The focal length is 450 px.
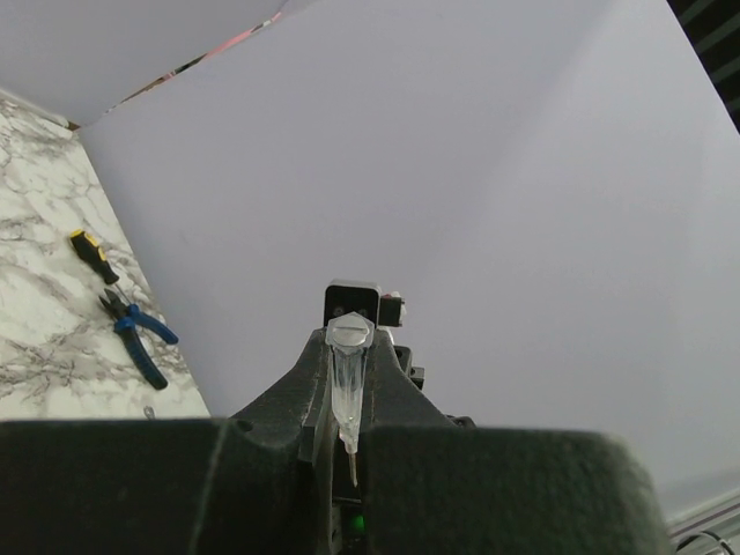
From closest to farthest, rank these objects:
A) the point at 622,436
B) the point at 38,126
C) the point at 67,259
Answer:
the point at 67,259
the point at 38,126
the point at 622,436

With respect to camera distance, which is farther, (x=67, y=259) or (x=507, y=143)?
(x=507, y=143)

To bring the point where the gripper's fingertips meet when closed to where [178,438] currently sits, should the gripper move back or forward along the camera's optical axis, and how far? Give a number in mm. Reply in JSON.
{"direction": "back", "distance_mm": 116}

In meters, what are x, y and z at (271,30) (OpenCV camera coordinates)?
(-0.174, -0.427, 0.761)

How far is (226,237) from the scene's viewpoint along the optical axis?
759 millimetres

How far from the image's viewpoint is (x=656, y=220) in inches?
28.58

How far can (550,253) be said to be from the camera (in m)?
0.733

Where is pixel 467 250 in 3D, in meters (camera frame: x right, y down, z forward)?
(0.153, -0.053, 0.740)

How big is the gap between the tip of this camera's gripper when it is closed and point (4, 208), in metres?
0.561

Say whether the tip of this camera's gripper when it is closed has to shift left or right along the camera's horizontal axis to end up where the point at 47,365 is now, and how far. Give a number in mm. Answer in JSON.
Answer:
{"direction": "left", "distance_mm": 332}

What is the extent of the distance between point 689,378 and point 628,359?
0.335 feet

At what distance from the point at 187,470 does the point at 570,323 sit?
774 mm

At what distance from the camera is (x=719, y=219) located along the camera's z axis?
2.366ft

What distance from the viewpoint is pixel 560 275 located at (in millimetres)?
732

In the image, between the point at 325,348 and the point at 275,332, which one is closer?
the point at 325,348

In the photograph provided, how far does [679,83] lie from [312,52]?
0.604 m

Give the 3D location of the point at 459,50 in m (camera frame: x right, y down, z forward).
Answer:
(0.142, -0.386, 0.745)

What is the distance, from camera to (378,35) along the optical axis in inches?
29.62

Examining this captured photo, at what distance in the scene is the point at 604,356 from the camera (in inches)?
28.62

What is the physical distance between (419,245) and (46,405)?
1.741 feet

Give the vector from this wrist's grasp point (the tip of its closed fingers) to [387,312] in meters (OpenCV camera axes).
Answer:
(0.017, 0.003, 0.180)

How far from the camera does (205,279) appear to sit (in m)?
0.759

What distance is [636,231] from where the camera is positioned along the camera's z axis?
727 millimetres

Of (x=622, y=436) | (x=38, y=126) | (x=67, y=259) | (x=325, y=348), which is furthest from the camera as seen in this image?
(x=622, y=436)

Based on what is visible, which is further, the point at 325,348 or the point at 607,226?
the point at 607,226

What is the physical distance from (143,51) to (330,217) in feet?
1.249

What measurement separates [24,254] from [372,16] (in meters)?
0.622
